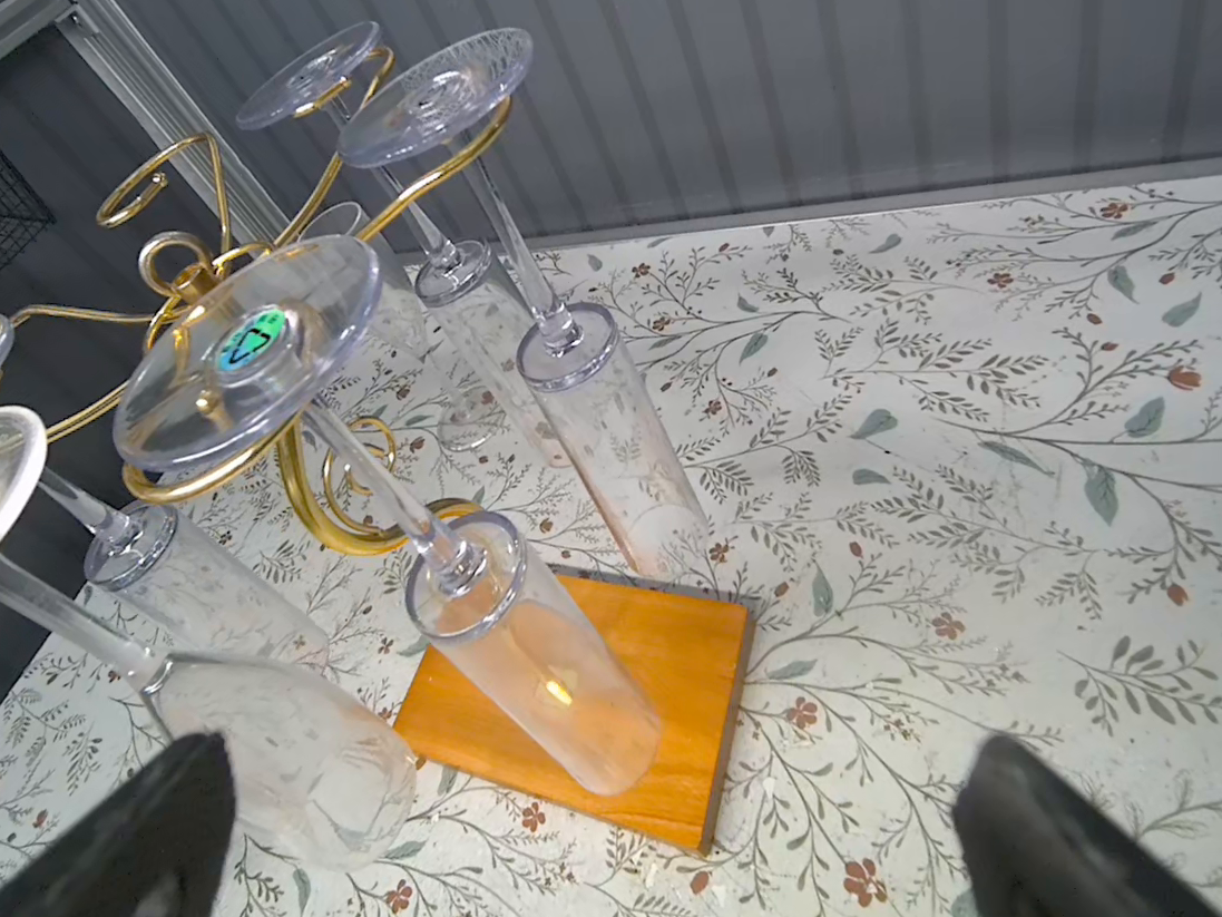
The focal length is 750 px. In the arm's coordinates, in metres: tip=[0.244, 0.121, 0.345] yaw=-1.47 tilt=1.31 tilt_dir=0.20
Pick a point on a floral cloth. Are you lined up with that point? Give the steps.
Floral cloth: pixel (1219, 485)
Spot straight below the gripper: below the image
Error right in the image ≈ 0.231 m
Error up in the image ≈ 0.207 m
Image right, in the arm's axes = (cos(yaw), sin(yaw)) = (cos(-1.47), sin(-1.47)) = (0.101, -0.995)
Image up, in the arm's axes = (-sin(yaw), cos(yaw)) = (0.995, 0.101)
Move = error right × image right + error up × image up = 0.231 × (0.101, -0.995) + 0.207 × (0.995, 0.101) = (0.229, -0.209) m
Goal = tip + move = (0.244, 0.121) + (0.229, -0.209) = (0.473, -0.088) m
Distance to move = √(0.229² + (-0.209)²) = 0.310 m
Lined up (within 0.02 m)? 0.310 ≥ 0.02, so no
